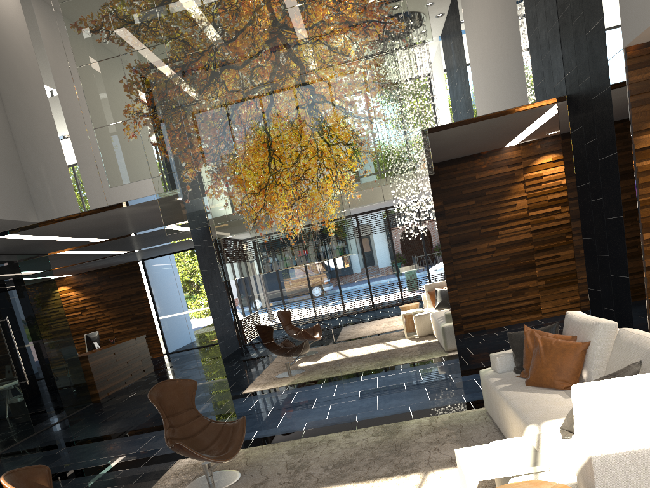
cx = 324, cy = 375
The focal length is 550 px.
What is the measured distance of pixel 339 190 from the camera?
5297 mm

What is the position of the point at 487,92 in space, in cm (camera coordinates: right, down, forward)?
(173, -301, 582)

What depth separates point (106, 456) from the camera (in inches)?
250

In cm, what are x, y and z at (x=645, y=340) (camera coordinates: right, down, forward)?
(181, -20, 310)

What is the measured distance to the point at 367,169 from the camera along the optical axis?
5.23m

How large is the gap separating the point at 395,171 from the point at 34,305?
6734mm

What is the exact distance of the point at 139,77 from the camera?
5.24 metres

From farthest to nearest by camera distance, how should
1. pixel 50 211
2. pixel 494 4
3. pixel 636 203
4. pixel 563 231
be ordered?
pixel 563 231 > pixel 50 211 > pixel 494 4 > pixel 636 203

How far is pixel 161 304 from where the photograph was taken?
52.6 feet

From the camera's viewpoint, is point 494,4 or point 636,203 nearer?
point 636,203

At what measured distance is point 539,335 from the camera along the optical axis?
4162 millimetres

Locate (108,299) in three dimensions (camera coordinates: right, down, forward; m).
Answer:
(-6.24, -2.19, 15.80)

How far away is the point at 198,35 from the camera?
5.11 metres

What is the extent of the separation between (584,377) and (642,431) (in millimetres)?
1685

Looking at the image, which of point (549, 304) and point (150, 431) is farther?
point (549, 304)

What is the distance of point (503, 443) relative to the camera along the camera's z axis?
303 cm

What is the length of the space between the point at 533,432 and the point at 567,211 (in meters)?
6.73

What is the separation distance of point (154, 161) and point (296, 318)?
7.44 ft

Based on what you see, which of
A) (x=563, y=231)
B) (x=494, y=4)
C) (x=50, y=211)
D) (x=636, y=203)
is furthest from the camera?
(x=563, y=231)

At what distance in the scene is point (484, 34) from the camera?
5706mm

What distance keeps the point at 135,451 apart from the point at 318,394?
7.35ft

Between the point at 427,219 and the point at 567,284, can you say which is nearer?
the point at 427,219

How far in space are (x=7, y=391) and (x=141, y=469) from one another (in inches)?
152
